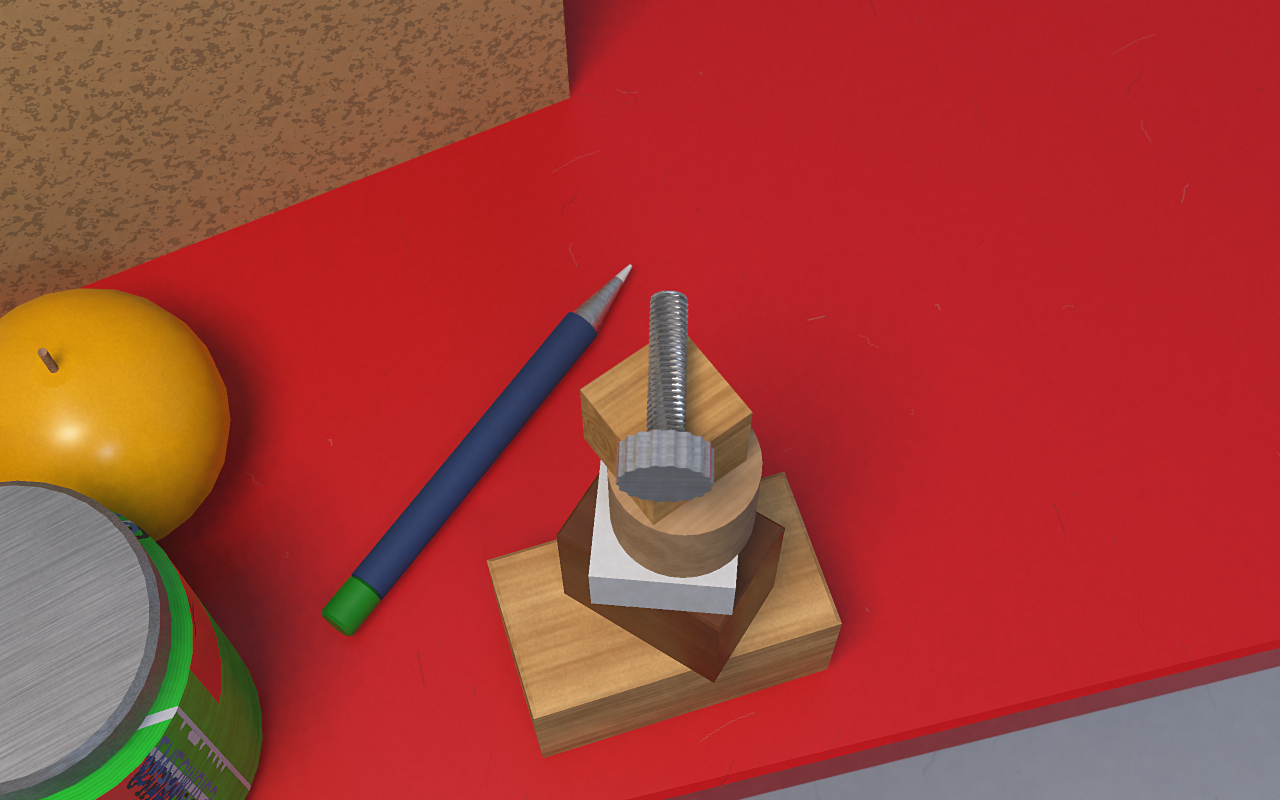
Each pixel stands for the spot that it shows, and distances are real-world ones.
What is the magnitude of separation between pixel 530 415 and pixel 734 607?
0.134 metres

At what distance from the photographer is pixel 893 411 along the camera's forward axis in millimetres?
548

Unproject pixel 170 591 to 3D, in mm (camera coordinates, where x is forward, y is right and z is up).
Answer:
(428, -112, -46)

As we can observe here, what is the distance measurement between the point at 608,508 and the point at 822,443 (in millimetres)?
142

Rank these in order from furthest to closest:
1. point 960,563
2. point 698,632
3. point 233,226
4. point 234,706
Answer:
point 233,226, point 960,563, point 234,706, point 698,632

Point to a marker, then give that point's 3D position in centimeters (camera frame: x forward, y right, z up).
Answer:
(468, 462), at (52.9, -5.1, -1.8)

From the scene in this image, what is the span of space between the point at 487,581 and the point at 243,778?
8.9 cm

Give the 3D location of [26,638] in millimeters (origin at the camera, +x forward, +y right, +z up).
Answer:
(405, -139, -54)

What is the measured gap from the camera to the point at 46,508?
16.47 inches

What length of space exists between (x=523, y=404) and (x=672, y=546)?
156 mm

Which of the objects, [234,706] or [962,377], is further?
[962,377]

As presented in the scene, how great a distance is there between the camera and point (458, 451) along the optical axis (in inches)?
20.93

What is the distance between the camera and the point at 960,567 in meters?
0.527

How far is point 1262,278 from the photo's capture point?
1.859 ft

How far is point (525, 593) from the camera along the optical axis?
18.77 inches

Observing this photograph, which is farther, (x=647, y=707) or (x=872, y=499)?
(x=872, y=499)

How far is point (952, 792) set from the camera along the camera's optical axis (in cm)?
143.8

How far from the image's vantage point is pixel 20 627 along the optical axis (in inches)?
15.99
